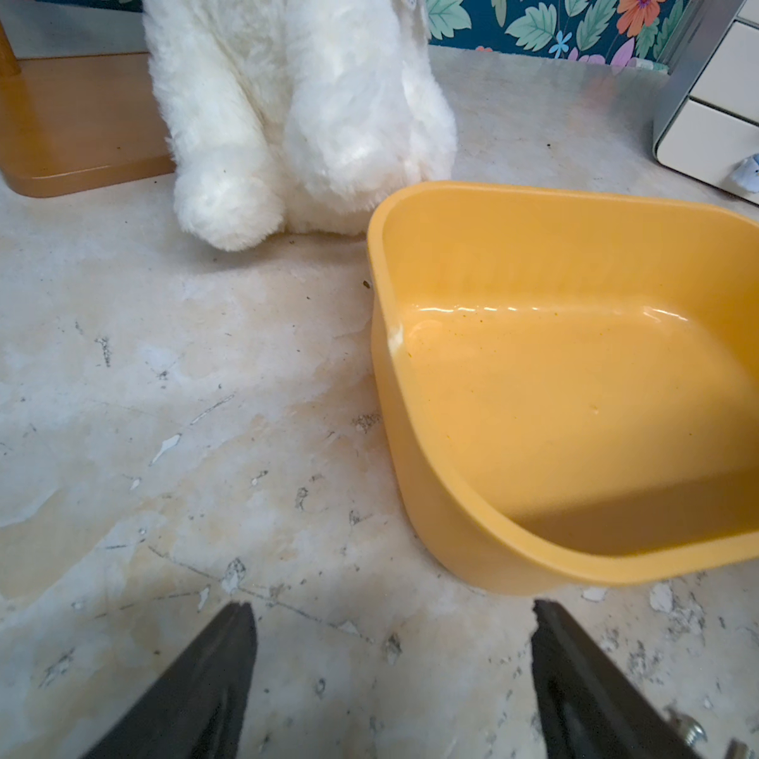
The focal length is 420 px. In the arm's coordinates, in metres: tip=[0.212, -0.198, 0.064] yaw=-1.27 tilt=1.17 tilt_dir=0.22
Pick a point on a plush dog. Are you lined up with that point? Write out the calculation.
Plush dog: at (303, 106)
Spot straight below the gripper: (366, 663)
Gap right in the image ≈ -0.043 m
Gap up in the image ≈ 0.139 m
Image right, in the arm's axes = (cos(yaw), sin(yaw)) = (cos(-1.27), sin(-1.27)) = (0.296, -0.955)
Image up, in the arm's axes = (-sin(yaw), cos(yaw)) = (0.955, 0.296)
Move = gap right × image right + gap up × image up = -0.043 × (0.296, -0.955) + 0.139 × (0.955, 0.296) = (0.120, 0.082) m
Goal = tip + move = (0.212, -0.198) + (0.120, 0.082) = (0.332, -0.116) m
Length of the move = √(0.120² + 0.082²) = 0.145 m
Lined up (within 0.02 m)? 0.145 ≥ 0.02, so no
